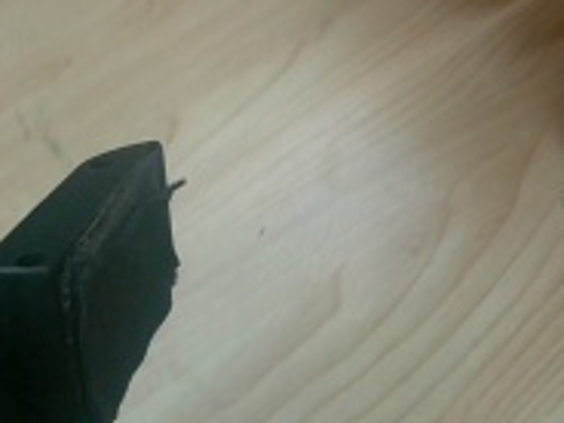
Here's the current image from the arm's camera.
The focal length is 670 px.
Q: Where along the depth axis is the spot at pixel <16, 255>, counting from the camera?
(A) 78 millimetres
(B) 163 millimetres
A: (A)
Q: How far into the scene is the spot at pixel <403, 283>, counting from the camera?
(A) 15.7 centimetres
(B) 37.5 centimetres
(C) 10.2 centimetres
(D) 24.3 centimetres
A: (D)
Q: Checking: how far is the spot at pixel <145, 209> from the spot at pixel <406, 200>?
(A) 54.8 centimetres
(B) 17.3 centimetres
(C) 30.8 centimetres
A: (B)
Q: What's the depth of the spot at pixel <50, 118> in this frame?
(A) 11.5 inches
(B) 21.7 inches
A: (A)
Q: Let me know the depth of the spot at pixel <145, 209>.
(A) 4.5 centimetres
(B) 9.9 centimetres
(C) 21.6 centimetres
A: (B)
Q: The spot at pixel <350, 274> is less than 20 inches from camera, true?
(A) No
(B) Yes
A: (B)
